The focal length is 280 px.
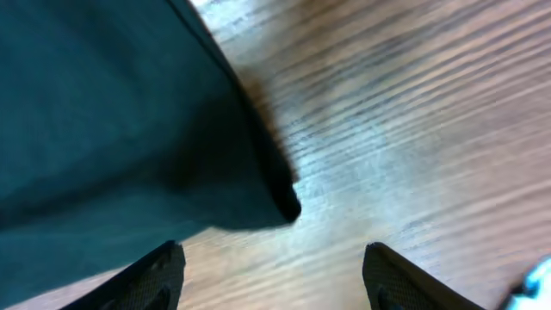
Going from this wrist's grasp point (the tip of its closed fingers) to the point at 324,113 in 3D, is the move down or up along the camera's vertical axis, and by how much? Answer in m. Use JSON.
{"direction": "up", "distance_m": 0.052}

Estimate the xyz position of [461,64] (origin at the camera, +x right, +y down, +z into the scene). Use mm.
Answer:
(71, -34, 104)

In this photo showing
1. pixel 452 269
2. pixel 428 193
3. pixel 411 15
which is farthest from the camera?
pixel 452 269

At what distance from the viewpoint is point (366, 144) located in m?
0.125

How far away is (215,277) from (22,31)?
0.529 feet

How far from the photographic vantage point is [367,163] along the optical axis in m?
0.130

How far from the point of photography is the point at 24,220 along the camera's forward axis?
0.158 m

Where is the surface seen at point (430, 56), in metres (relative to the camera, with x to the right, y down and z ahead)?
(0.058, -0.036, 0.103)

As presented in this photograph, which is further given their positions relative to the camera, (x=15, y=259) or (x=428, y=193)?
(x=15, y=259)

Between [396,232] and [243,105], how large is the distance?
0.109 meters

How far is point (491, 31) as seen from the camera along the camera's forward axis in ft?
0.320

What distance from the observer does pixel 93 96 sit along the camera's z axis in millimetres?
119

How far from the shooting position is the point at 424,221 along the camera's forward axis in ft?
0.485

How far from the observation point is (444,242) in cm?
15.6

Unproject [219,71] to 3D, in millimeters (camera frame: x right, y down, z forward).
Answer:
(-21, -32, 110)

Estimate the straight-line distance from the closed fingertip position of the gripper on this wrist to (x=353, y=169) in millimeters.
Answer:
60

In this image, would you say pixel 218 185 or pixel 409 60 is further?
pixel 218 185

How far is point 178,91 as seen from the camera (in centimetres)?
11.6

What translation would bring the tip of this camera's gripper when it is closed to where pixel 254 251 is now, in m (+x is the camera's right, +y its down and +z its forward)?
(-0.011, 0.024, 0.073)

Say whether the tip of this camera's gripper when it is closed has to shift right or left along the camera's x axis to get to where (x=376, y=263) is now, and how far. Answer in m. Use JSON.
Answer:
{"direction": "right", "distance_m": 0.031}

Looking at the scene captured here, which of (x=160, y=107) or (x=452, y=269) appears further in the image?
(x=452, y=269)

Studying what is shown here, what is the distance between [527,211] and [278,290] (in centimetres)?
14.8

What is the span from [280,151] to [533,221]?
13.8 centimetres

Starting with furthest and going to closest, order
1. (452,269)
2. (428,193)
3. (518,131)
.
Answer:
(452,269), (428,193), (518,131)

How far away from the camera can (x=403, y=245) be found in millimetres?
159

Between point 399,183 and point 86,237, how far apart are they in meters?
0.180
